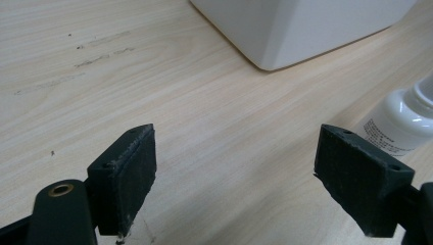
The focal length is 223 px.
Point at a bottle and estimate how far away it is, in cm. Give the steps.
Position in the image: (403, 119)
Opposite edges: (388, 94), (420, 144)
Apparent size = sqrt((420 - 388)**2 + (144 - 94)**2) = 59 px
True size ~ 3.0 cm
Distance = focal length * true size / apparent size = 223 * 3.0 / 59 = 11.3 cm
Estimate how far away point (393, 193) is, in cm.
6.2
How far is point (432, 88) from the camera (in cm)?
10.2
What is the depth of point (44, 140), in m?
0.146
